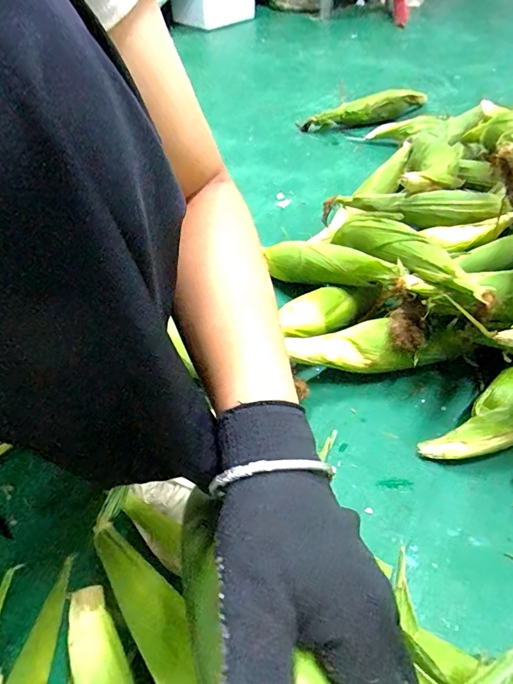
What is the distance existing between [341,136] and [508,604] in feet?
3.283

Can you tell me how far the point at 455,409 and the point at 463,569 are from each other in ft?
0.625

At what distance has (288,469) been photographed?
194 mm

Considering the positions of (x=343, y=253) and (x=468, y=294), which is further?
(x=343, y=253)

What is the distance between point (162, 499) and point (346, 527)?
26.4 centimetres

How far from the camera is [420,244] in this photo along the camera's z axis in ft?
1.731

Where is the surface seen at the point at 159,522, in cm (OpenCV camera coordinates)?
(-8.6, 16.1, 37.5)

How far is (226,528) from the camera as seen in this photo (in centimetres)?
18.5

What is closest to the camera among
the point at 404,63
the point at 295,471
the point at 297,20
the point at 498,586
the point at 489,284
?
the point at 295,471

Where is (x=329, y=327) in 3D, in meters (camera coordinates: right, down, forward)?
(0.102, -0.020, 0.588)

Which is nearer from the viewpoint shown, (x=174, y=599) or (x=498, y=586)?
(x=174, y=599)

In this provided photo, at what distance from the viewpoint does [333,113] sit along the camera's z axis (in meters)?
1.094

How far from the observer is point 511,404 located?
49.1cm

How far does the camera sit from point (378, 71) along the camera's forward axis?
155.8 cm

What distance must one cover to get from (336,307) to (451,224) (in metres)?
0.216

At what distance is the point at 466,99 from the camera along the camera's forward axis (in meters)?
1.840

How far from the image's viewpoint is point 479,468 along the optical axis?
1.640 feet

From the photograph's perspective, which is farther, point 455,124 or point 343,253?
point 455,124

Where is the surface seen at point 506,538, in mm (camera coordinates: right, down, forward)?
(265, 208, 447)

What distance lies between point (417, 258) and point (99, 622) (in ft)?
1.678

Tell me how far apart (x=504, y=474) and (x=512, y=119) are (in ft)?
1.965

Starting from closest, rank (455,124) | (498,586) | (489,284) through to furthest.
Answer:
(498,586) < (489,284) < (455,124)

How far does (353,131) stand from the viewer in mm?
1034
